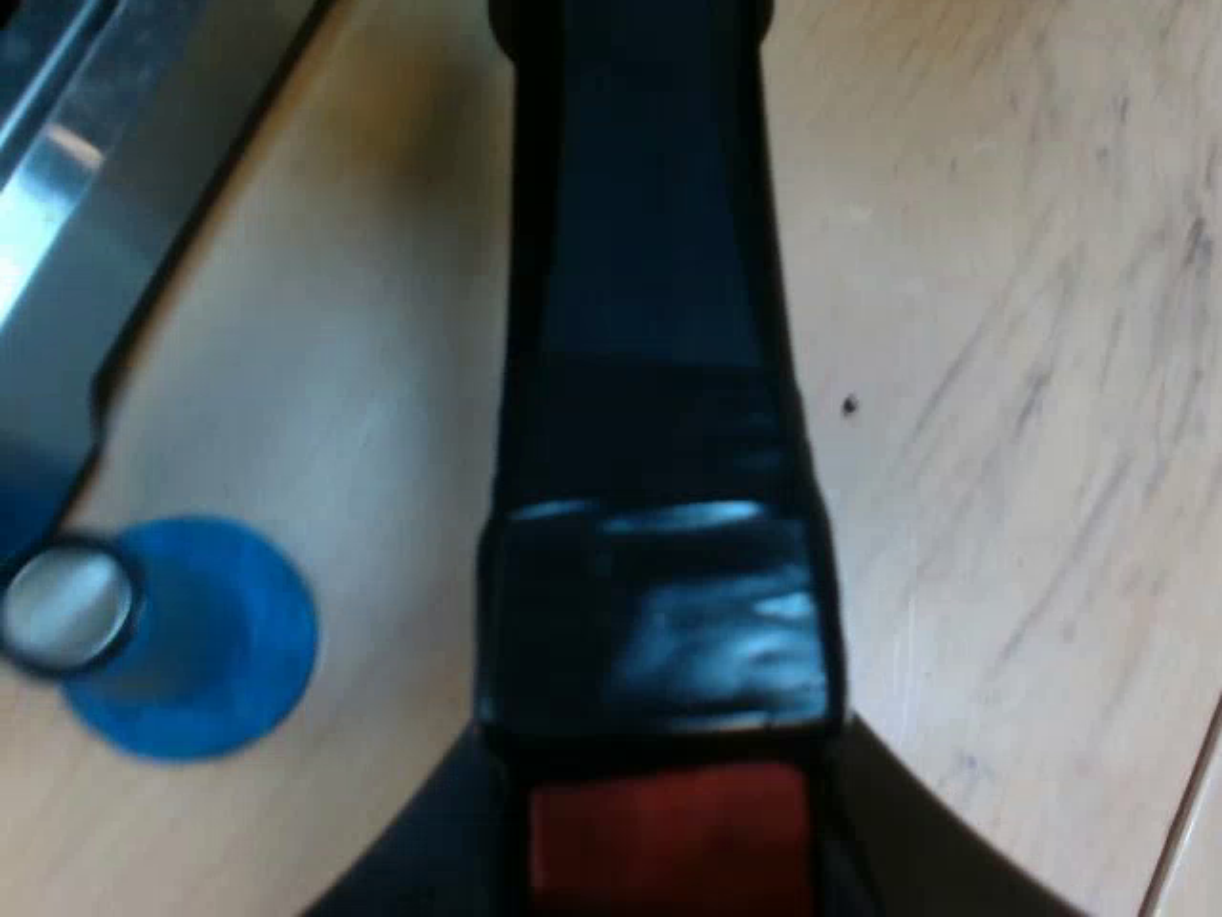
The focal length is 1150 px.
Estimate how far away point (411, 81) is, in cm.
27.7
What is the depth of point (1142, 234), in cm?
27.9
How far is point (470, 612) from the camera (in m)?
0.250
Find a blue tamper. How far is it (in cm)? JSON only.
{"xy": [176, 625], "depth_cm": 19.2}
